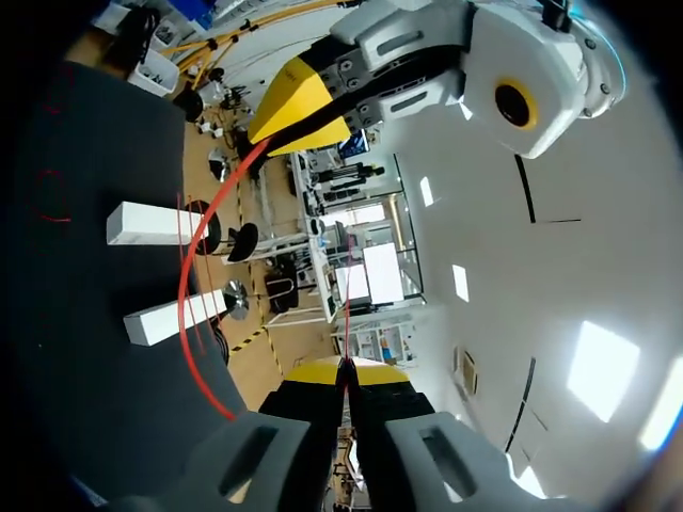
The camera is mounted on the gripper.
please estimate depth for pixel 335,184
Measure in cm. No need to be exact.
roughly 441 centimeters
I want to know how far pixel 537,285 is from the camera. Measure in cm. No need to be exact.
roughly 143 centimeters
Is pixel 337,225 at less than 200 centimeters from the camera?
no
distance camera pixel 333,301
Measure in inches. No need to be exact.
roughly 90 inches
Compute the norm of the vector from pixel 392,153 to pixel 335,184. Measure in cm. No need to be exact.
roughly 211 centimeters
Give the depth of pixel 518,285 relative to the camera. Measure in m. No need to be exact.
roughly 1.77 meters
